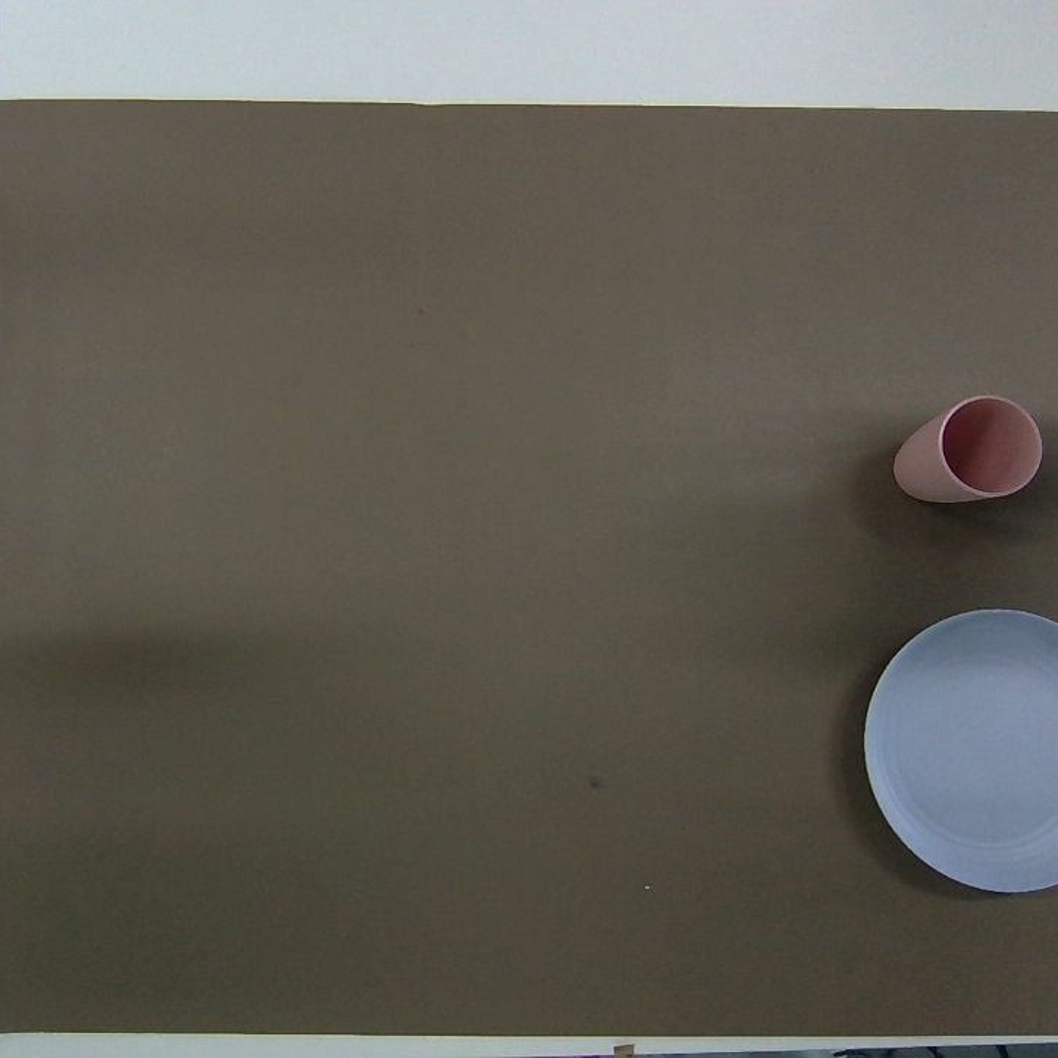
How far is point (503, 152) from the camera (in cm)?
89.6
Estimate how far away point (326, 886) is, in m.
0.825
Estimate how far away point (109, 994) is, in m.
0.816
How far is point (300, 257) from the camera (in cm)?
88.6
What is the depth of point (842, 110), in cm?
90.2
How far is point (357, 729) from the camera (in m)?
0.842
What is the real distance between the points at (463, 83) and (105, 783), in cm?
68.9
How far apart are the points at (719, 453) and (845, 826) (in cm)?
32.7
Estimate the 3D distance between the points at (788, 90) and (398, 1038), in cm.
88.4
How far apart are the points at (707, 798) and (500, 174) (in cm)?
56.6
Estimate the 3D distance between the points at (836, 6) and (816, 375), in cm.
34.6
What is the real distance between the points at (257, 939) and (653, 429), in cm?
53.8
